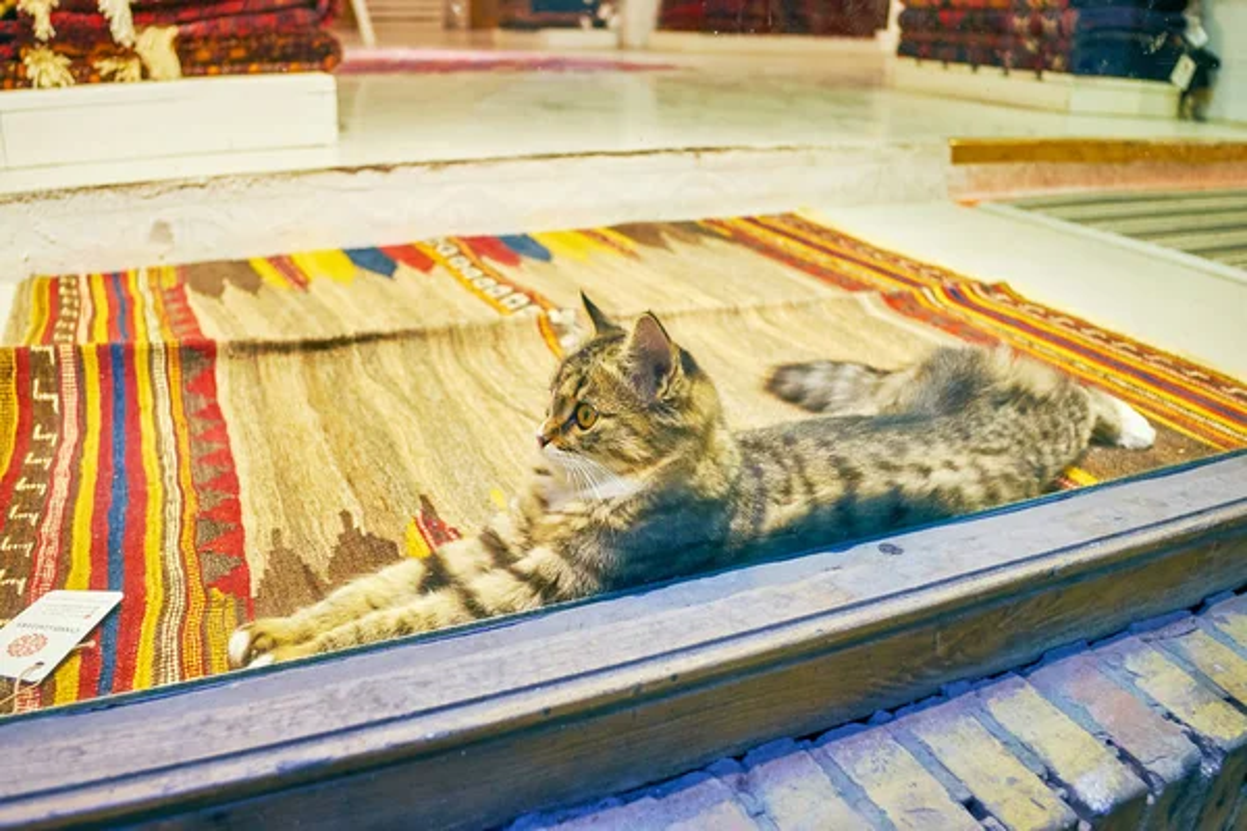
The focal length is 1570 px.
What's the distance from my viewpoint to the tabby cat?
104.6 centimeters
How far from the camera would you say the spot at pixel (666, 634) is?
88.3 centimeters
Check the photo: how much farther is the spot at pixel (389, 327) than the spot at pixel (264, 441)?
23.0 centimeters
